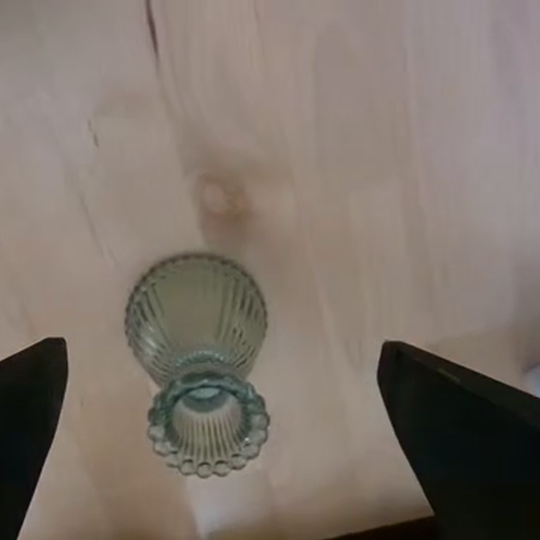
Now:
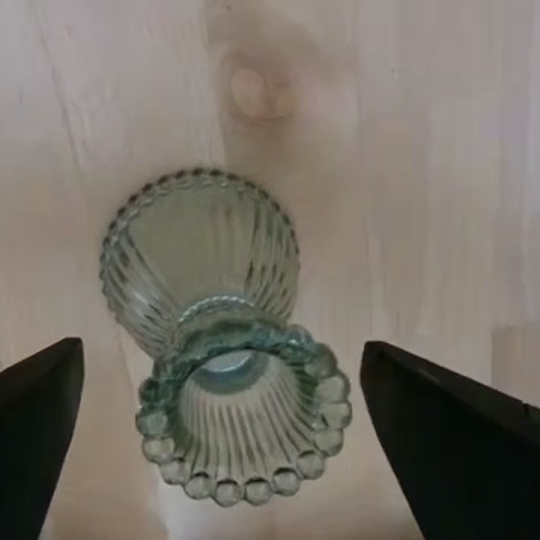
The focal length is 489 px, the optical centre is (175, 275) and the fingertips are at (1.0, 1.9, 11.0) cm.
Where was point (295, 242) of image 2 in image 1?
[261, 298]
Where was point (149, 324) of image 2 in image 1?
[156, 361]
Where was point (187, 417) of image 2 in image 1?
[178, 427]
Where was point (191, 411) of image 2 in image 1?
[182, 423]
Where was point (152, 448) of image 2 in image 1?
[157, 447]
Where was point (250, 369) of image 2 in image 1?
[219, 398]
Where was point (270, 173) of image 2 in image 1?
[237, 252]
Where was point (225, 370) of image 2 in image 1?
[204, 397]
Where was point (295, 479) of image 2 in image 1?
[242, 459]
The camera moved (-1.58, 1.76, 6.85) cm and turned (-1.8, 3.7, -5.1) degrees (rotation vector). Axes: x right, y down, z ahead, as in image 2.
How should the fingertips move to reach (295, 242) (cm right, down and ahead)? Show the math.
Same point in image 1: (261, 298)
Lens distortion: small
With the camera's turn undone = (261, 298) rotated by (1.8, -3.7, 5.1) degrees = (227, 289)
Disparity in x = 227 - 295 = -68 px
Pixels from centre = 227 - 175 = 52 px
Depth = (focal length · move right - pixels from centre · move ahead) / disparity = (489 · (-1.58) - 52 · 6.85) / (-68) = (-772.62 - 356.2) / (-68) = -1128.82 / (-68) = 16.6 cm
Right of the camera = (x - centre x) · depth / focal length = (295 - 175) · 16.6 / 489 = 4.1 cm
Down from the camera = (y - centre y) · depth / focal length = (242 - 275) · 16.6 / 489 = -1.1 cm
Offset = (right, down, depth) - fingertips = (4.1, -1.1, 16.6) - (1.0, 1.9, 11.0) = (3.1, -3.0, 5.6) cm
If I closed now, would that point be between the fingertips? no
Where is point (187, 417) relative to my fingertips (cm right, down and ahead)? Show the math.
Same point in image 1: (178, 427)
Lens distortion: small
With the camera's turn undone = (178, 427) rotated by (1.8, -3.7, 5.1) degrees = (134, 409)
Disparity in x = 134 - 187 = -53 px
Pixels from centre = 134 - 175 = -41 px
Depth = (focal length · move right - pixels from centre · move ahead) / disparity = (489 · (-1.58) - (-41) · 6.85) / (-53) = (-772.62 - (-280.85)) / (-53) = -491.77 / (-53) = 9.3 cm
Right of the camera = (x - centre x) · depth / focal length = (187 - 175) · 9.3 / 489 = 0.2 cm
Down from the camera = (y - centre y) · depth / focal length = (417 - 275) · 9.3 / 489 = 2.7 cm
Offset = (right, down, depth) - fingertips = (0.2, 2.7, 9.3) - (1.0, 1.9, 11.0) = (-0.8, 0.8, -1.7) cm
If I closed now, would that point be between the fingertips? yes
